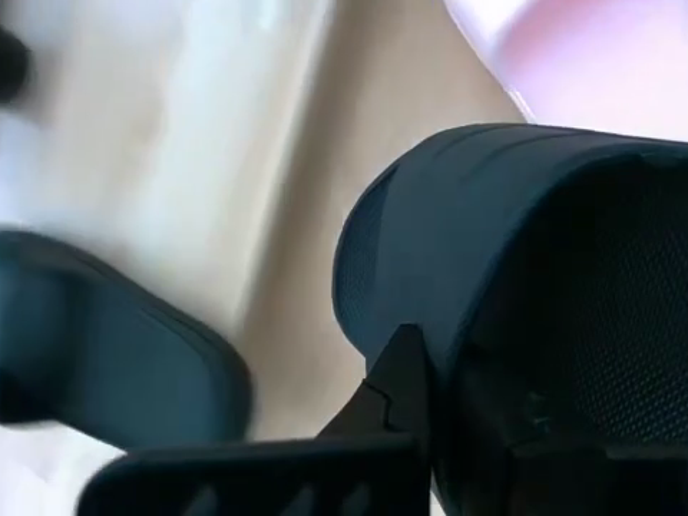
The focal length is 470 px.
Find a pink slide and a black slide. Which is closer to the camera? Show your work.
Pink slide: pixel (622, 66), depth ≈ 23.8 cm
Black slide: pixel (88, 357), depth ≈ 26.7 cm
Compare the depths: 23.8 < 26.7
Closer: pink slide
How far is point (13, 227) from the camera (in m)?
0.403
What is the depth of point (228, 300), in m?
0.312
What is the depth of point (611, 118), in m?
0.238
